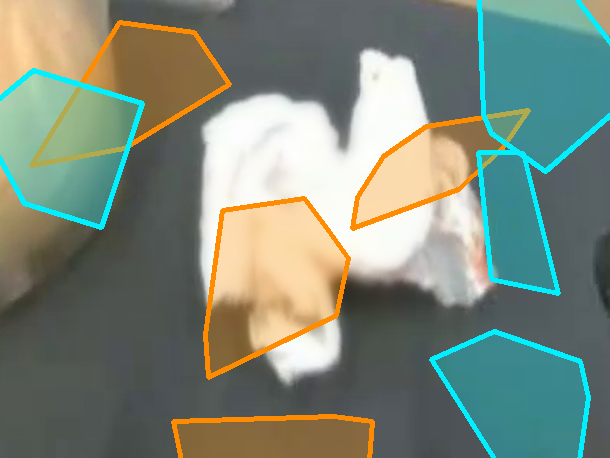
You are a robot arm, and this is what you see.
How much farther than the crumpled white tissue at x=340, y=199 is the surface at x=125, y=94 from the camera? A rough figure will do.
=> 47 mm
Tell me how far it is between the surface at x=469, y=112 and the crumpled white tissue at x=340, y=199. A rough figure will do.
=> 88 mm
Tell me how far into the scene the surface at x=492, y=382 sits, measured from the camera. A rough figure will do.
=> 182 mm
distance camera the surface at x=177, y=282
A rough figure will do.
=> 181 mm
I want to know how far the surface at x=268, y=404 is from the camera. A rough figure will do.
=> 166 mm
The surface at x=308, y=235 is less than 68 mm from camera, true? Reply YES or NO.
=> NO
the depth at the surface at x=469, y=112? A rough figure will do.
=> 242 mm
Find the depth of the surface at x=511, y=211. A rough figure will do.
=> 218 mm
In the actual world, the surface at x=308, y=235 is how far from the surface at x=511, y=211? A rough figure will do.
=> 77 mm
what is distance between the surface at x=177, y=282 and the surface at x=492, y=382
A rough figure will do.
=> 77 mm
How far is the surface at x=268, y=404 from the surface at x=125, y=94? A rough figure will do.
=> 88 mm
